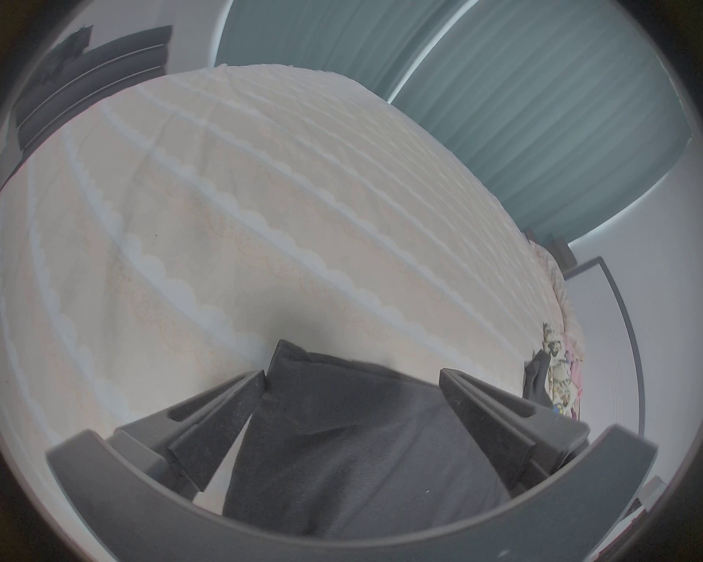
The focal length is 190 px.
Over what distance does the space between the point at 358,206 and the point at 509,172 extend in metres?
1.484

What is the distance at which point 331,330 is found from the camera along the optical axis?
13.3cm

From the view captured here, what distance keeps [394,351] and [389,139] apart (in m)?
0.472

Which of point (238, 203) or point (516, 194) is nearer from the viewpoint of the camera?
point (238, 203)

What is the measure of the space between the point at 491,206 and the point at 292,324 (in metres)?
0.925

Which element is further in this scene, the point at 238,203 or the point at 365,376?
the point at 238,203

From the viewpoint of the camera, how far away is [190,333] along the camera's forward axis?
8.9cm

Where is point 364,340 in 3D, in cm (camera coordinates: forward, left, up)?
(14.2, -1.1, -4.6)

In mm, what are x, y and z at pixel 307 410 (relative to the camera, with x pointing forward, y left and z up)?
(94, 24, -73)

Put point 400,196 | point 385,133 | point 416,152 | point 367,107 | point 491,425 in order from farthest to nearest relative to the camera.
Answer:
point 367,107, point 416,152, point 385,133, point 400,196, point 491,425

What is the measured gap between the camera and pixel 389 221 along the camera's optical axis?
0.223 meters

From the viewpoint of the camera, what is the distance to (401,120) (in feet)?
1.973

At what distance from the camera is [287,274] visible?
13.5 centimetres

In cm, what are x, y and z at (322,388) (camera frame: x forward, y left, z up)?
(10.1, 1.6, -6.2)

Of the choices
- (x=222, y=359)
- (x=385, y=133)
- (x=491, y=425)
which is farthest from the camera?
(x=385, y=133)

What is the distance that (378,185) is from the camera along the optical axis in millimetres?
250

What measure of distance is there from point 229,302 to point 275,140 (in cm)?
21.1

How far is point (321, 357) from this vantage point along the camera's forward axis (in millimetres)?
111

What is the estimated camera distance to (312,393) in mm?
98

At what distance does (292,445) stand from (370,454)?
0.173 ft

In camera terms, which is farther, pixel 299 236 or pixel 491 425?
pixel 299 236

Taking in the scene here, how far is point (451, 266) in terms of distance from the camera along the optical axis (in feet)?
0.824
